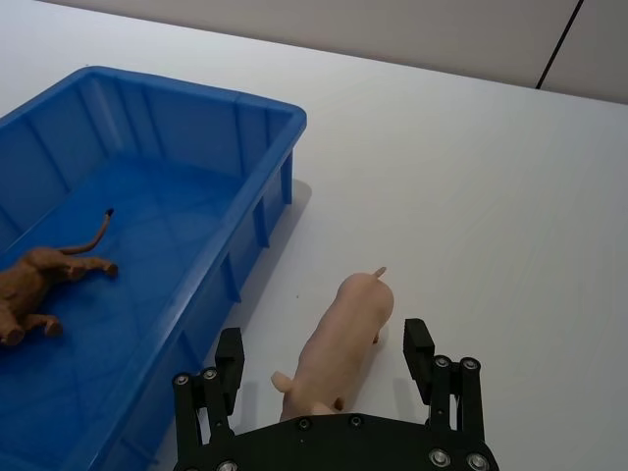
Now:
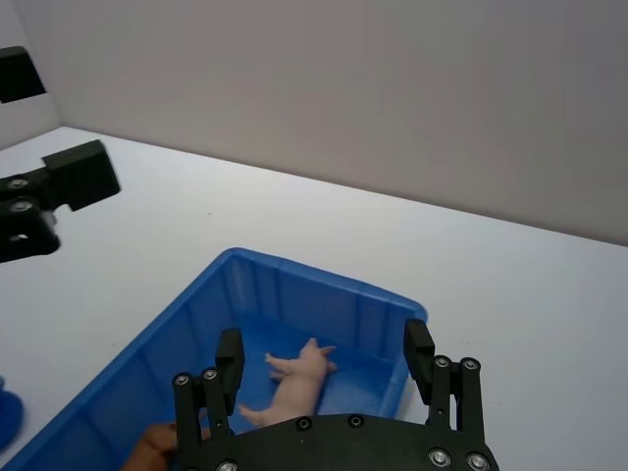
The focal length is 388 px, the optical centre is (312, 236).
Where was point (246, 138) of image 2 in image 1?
out of view
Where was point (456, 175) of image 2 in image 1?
[364, 15]
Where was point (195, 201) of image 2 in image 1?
[70, 56]
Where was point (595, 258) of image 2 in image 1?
[497, 95]
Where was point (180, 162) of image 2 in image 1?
[51, 17]
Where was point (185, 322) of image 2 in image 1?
[32, 142]
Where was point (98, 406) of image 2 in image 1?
out of view
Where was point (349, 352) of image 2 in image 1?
[237, 181]
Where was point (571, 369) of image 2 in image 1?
[461, 183]
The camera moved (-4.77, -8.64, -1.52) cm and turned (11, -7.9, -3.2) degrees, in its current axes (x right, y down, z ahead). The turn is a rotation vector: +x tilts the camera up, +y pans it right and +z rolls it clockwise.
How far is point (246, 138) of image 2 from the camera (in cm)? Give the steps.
Match in image 1: out of view, so can't triangulate
Depth by eye: about 60.6 cm
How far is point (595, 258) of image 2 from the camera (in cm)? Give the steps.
Match in image 1: (497, 95)
Lens distortion: small
Corrected for the turn = (497, 95) rotated by (-11, 7.9, 3.2) degrees = (562, 179)
Disparity in y = 179 - 258 = -79 px
Pixels from centre = 179 - 236 = -57 px
Depth = (focal length * move down - pixels from centre * move ahead) / disparity = (388 * (-8.64) - (-57) * (-1.52)) / (-79) = (-3352.32 - 86.64) / (-79) = -3438.96 / (-79) = 43.5 cm
